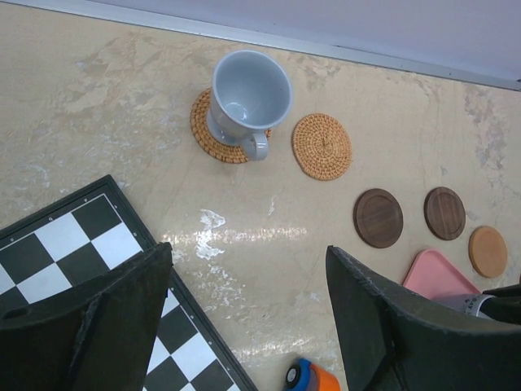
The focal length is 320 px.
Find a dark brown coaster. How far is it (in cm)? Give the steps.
Position in the image: (378, 216)
Opposite edges: (378, 189), (378, 248)
Apparent span = 248 − 189 = 59 px
Physical span ≈ 8.8 cm
Depth = focal length × physical span ÷ apparent span = 320 × 8.8 ÷ 59 = 47.7 cm
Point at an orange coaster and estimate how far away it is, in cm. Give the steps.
Position in the image: (487, 248)
Opposite edges: (488, 226), (488, 277)
Apparent span = 277 − 226 = 51 px
Physical span ≈ 8.9 cm
Depth = focal length × physical span ÷ apparent span = 320 × 8.9 ÷ 51 = 55.8 cm
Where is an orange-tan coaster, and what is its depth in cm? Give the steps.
Position in the image: (321, 142)
Opposite edges: (308, 115), (335, 178)
Apparent span = √((335 − 308)² + (178 − 115)²) = 69 px
Physical span ≈ 9.8 cm
Depth = focal length × physical span ÷ apparent span = 320 × 9.8 ÷ 69 = 45.4 cm
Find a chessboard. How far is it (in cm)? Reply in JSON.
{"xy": [84, 235], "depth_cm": 31.7}
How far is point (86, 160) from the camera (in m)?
0.35
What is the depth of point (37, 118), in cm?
33.7
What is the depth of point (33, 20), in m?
0.35
